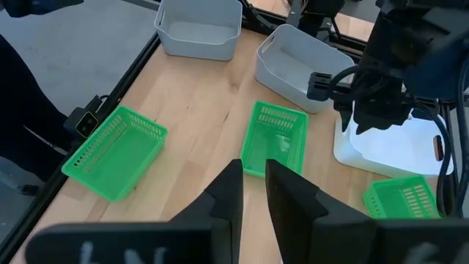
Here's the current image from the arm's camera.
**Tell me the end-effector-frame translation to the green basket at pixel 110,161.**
254 mm to the left; 162 mm down; 319 mm forward

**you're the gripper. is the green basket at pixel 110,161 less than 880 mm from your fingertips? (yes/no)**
Yes

